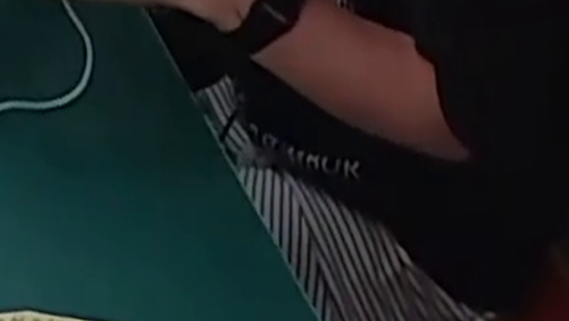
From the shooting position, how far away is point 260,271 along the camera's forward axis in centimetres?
58.9

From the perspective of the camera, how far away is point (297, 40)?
2.001 ft

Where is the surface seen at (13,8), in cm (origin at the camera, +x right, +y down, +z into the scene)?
(-15.8, -8.9, 62.5)

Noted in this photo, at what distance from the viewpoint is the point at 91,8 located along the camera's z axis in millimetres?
609

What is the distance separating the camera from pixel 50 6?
619mm

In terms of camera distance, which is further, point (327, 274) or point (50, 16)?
point (327, 274)

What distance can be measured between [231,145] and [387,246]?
0.170m

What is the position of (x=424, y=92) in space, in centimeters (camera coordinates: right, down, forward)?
(8.3, -4.1, 66.1)

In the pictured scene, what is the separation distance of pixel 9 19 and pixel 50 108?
59mm

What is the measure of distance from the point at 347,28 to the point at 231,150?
0.914 ft

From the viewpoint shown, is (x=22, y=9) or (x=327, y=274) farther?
(x=327, y=274)

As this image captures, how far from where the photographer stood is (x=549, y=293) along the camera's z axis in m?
0.944

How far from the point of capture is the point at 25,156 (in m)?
0.597

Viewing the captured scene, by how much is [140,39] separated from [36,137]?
83 mm

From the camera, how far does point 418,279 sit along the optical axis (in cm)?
78.1

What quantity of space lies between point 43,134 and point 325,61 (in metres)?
0.168

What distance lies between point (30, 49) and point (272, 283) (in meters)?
0.202

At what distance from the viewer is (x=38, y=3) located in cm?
61.9

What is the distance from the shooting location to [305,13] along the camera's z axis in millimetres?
595

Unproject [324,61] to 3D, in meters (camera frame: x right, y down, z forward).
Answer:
(0.022, -0.057, 0.629)
